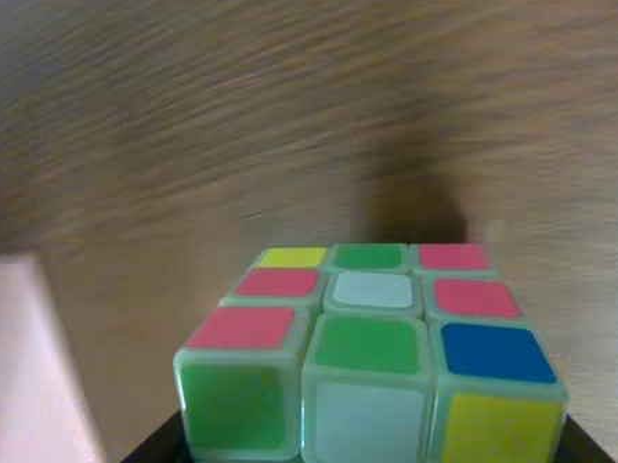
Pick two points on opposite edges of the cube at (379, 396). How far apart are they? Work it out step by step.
Real span ≈ 1.8 cm
Endpoints: (302, 392), (432, 399)
Apparent span = √((432 − 302)² + (399 − 392)²) = 130 px
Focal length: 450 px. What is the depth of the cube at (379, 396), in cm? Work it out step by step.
Depth = focal length × real span ÷ apparent span = 450 × 1.8 ÷ 130 = 6.2 cm
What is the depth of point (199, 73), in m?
0.143
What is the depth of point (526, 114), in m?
0.108
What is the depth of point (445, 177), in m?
0.119
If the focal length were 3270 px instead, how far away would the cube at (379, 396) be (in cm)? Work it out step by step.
Depth = focal length × real span ÷ apparent span = 3270 × 1.8 ÷ 130 = 45.3 cm
